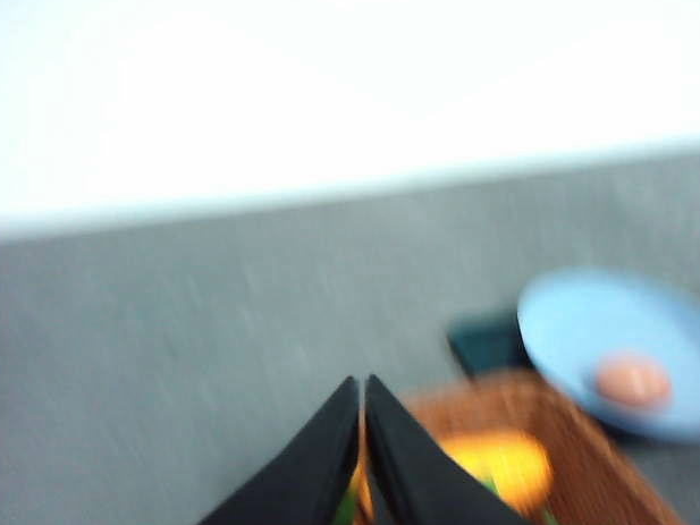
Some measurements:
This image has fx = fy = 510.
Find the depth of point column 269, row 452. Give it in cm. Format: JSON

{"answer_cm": 39}

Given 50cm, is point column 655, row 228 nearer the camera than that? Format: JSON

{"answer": false}

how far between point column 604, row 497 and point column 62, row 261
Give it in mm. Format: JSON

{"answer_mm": 560}

